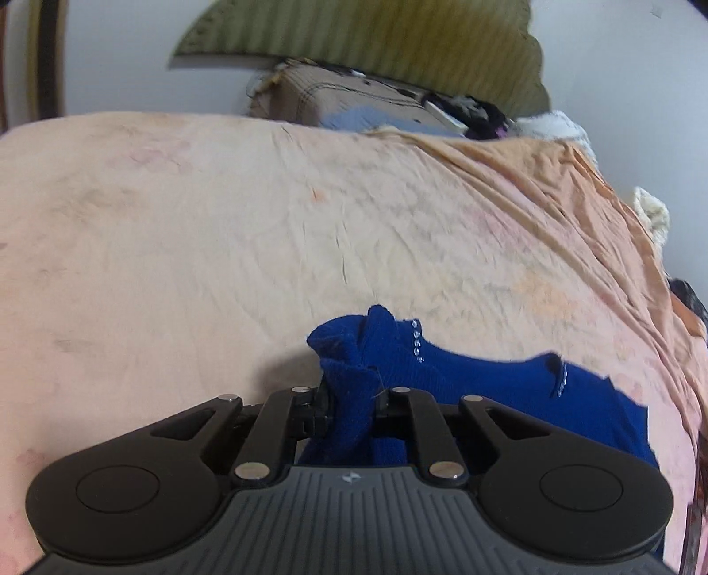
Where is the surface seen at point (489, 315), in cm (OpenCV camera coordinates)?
(14.0, 2.2, 31.3)

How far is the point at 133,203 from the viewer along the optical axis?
0.26 metres

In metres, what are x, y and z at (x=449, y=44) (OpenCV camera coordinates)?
(0.438, -1.103, 1.105)

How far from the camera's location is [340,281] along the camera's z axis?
0.28 metres

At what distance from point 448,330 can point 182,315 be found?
8.55 inches

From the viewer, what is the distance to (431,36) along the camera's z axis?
1.06 meters

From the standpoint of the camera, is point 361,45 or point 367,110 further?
point 361,45

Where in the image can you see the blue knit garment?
(464,376)

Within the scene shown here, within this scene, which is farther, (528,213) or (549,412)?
(528,213)

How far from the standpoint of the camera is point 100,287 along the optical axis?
0.20m

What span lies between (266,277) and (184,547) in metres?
0.23

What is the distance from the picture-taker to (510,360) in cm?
28.2

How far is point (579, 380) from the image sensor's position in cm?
28.1

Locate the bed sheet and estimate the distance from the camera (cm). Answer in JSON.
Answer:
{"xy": [221, 243], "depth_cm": 26.5}

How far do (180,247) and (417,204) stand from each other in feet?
0.95

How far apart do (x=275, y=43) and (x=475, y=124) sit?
755 millimetres

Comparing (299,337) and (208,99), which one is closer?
(299,337)

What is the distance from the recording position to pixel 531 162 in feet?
2.02

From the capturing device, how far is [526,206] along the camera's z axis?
1.564 feet
